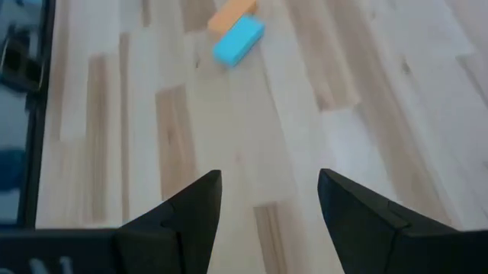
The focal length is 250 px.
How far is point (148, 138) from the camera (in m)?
0.275
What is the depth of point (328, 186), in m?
0.093
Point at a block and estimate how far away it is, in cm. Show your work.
Position in the image: (241, 37)
Edge pixels: (220, 61), (257, 20)
Apparent size = sqrt((257 - 220)^2 + (61 - 20)^2) = 55 px
Physical size ≈ 6.7 cm
Depth = focal length * physical size / apparent size = 250 * 6.7 / 55 = 30.5 cm
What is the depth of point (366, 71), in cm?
26.9
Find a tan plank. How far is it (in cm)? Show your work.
Position in the image: (177, 151)
Edge pixels: (159, 143), (193, 141)
Apparent size = sqrt((193 - 159)^2 + (143 - 141)^2) = 34 px
Physical size ≈ 3.9 cm
Depth = focal length * physical size / apparent size = 250 * 3.9 / 34 = 28.7 cm
